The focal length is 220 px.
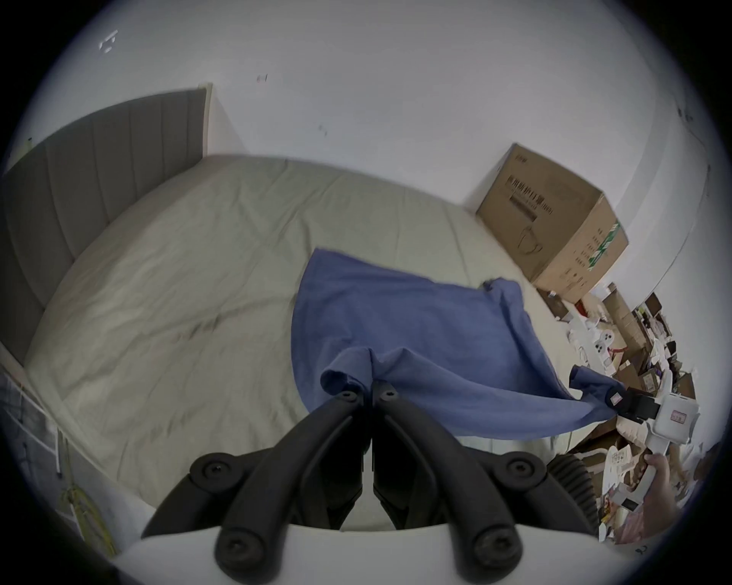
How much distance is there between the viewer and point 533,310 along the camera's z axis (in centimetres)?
57.3

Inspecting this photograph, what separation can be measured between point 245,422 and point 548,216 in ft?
3.61

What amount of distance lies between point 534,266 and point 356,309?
31.50 inches

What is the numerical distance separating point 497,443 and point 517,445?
0.199ft

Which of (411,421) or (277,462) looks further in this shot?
(411,421)

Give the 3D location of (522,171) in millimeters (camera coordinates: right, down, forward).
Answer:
(768, -599, 770)

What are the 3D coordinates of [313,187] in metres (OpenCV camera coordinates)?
(-0.177, -0.357, 0.660)

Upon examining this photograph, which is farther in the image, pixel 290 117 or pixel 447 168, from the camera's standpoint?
pixel 447 168

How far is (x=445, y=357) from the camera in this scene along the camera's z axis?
13.72 inches

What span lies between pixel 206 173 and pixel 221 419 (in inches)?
32.78

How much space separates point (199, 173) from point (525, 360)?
117.3cm

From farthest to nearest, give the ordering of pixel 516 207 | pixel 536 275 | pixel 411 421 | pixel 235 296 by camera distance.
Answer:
pixel 516 207 > pixel 536 275 > pixel 235 296 > pixel 411 421

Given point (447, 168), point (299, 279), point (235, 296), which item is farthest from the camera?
point (447, 168)

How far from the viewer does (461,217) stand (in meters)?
0.94

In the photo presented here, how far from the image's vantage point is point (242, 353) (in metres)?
0.25

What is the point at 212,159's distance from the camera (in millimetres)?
698

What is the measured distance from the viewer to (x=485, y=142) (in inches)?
32.19

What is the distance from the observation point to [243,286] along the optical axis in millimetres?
324

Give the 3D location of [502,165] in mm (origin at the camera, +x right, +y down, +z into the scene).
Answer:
(750, -704, 903)

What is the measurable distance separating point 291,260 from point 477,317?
16.21 inches

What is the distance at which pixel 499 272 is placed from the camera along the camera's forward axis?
0.66 metres

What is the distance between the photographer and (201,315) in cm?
26.6
